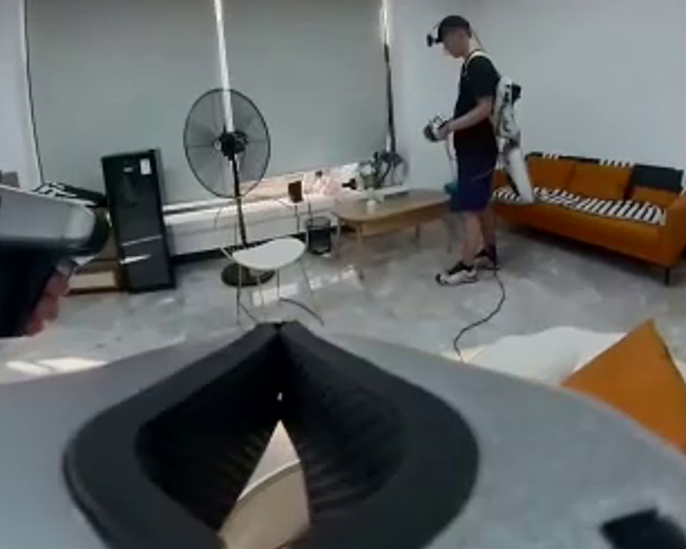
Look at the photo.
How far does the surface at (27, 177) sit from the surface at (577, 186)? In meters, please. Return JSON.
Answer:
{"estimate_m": 4.80}
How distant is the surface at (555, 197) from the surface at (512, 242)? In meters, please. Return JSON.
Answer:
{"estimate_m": 0.54}
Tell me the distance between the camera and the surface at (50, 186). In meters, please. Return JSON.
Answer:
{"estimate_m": 1.95}
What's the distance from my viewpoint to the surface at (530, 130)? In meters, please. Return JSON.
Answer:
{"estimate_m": 3.17}
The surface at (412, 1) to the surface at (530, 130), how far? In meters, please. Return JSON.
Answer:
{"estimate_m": 1.87}
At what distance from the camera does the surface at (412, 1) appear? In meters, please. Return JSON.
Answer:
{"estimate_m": 2.80}
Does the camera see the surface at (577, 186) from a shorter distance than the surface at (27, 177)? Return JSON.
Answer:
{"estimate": false}
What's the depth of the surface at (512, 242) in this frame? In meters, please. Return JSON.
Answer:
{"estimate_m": 3.02}
